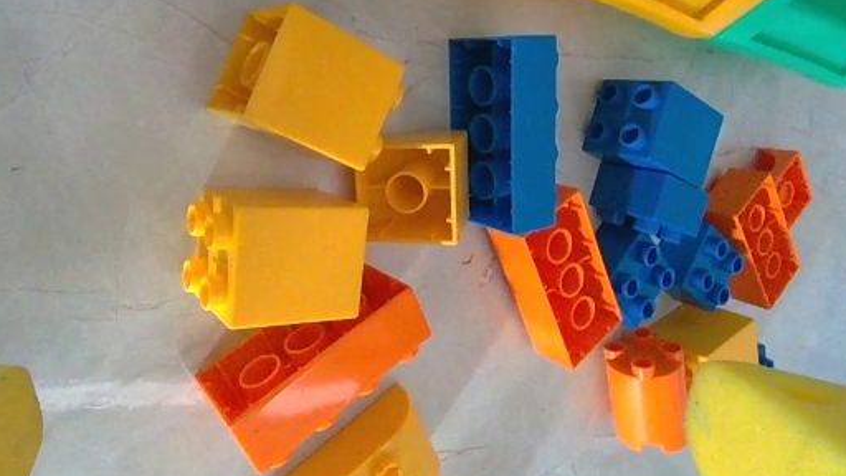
Is the small blue brick near (503, 76) still farther away than 80 millimetres along the line the tool tip is pointing? yes
Is the yellow cube near (301, 80) still farther away than 58 millimetres along the line the tool tip is pointing? yes
Is the orange brick near (554, 265) still farther away than 50 millimetres along the line the tool tip is pointing? yes
Which direction and how far sideways to align the fingertips with the yellow cube near (301, 80) (mm)? left 14
